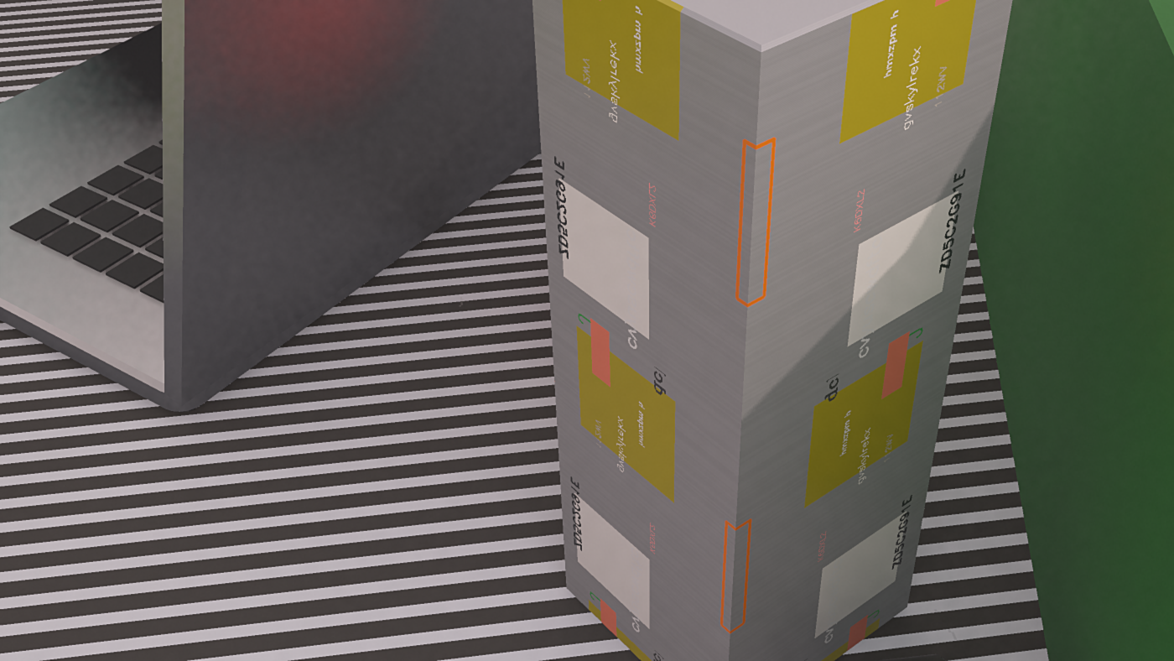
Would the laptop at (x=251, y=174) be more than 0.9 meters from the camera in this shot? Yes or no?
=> no
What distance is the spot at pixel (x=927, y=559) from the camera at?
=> Looks like 0.410 meters.
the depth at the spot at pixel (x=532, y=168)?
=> The camera is 0.588 meters from the spot at pixel (x=532, y=168).
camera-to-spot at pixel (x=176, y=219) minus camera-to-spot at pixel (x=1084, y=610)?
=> 0.055 meters behind.
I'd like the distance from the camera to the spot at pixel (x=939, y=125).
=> The spot at pixel (x=939, y=125) sits about 0.285 meters away.
